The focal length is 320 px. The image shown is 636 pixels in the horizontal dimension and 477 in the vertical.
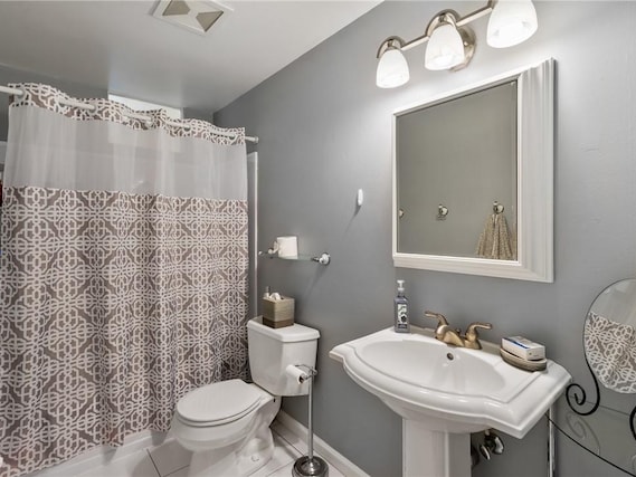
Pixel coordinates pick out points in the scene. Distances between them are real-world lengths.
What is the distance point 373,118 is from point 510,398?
48.3 inches

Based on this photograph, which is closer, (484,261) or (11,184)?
(484,261)

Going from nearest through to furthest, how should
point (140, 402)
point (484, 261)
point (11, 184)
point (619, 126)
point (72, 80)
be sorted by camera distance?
point (619, 126), point (484, 261), point (11, 184), point (140, 402), point (72, 80)

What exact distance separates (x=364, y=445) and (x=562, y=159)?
4.92 feet

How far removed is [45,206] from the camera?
154cm

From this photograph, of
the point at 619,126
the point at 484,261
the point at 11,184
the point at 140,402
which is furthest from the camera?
the point at 140,402

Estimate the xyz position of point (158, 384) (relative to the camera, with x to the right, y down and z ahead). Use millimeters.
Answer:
(-956, 874, 1871)

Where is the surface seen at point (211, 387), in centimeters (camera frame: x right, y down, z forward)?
(-62, 86, 183)

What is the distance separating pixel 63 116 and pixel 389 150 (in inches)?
65.7

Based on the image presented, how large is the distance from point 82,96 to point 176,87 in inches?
27.4

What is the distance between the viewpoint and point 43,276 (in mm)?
1538

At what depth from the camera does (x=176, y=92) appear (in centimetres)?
236

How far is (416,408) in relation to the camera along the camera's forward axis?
0.89m

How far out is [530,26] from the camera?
999 millimetres

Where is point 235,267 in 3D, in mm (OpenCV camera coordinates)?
(-588, 205, 2241)

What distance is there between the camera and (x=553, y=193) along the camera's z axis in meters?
1.04

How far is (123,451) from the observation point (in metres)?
1.83

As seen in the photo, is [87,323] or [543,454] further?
[87,323]

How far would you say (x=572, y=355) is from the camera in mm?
1009

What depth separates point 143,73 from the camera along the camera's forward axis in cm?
208

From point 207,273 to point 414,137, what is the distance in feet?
4.90

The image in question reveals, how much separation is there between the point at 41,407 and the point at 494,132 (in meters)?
2.39

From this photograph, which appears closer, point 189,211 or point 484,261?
point 484,261
